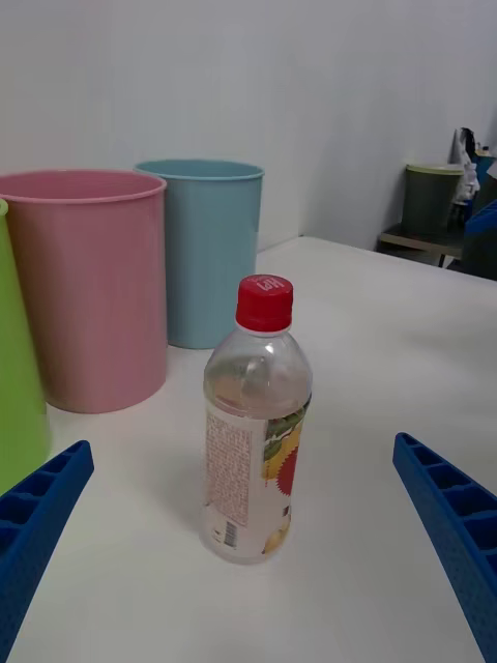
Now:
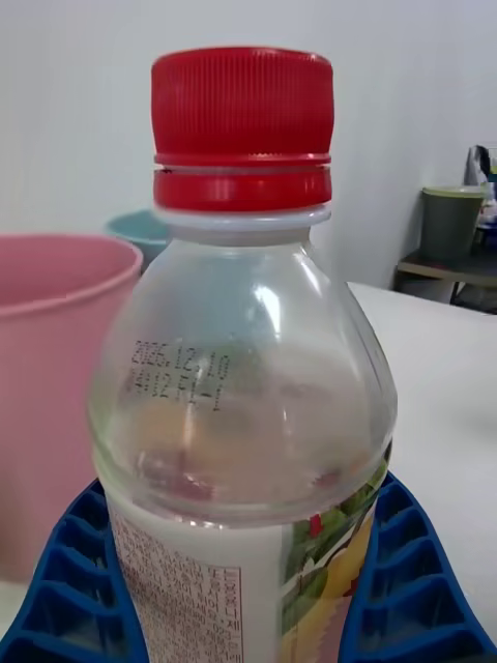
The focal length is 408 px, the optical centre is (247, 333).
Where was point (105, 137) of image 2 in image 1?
[130, 100]
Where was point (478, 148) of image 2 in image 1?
[464, 130]
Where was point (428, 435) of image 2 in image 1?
[375, 344]
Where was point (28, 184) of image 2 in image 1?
[74, 134]
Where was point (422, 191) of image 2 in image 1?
[406, 167]
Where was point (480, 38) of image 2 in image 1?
[467, 24]
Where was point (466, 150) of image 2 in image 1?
[452, 132]
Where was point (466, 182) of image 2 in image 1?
[451, 161]
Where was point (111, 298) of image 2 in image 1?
[149, 203]
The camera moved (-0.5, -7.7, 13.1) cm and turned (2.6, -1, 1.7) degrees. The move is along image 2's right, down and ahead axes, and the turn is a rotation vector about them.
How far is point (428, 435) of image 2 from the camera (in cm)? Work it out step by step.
In image 1: (375, 344)
Lens distortion: small
With the camera's turn undone = (375, 344) rotated by (-2.6, 1, -1.7) degrees = (384, 359)
Shift in y = 359 - 435 = -76 px
Pixels from centre = 359 - 333 = 26 px
Depth = (focal length * move down - pixels from centre * move ahead) / shift = (408 * (-7.7) - 26 * 13.1) / (-76) = (-3141.6 - 340.6) / (-76) = -3482.2 / (-76) = 45.8 cm
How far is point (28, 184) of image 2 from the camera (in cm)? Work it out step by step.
In image 1: (74, 134)
Lens distortion: small
With the camera's turn undone = (74, 134) rotated by (-2.6, 1, -1.7) degrees = (80, 163)
Shift in x = 80 - 28 = 52 px
Pixels from centre = 80 - 247 = -167 px
Depth = (focal length * move right - pixels from centre * move ahead) / shift = (408 * (-0.5) - (-167) * 13.1) / 52 = (-204 - (-2187.7)) / 52 = 1983.7 / 52 = 38.1 cm
